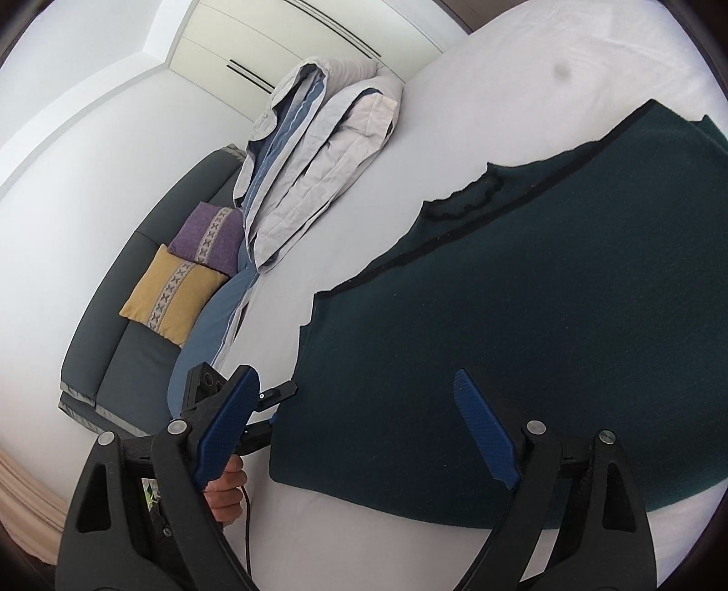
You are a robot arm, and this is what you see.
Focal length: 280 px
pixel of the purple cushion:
[208, 232]
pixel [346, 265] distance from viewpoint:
17.3 inches
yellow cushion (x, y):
[174, 295]
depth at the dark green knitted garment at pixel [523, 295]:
6.2 inches
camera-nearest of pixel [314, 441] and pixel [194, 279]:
pixel [314, 441]
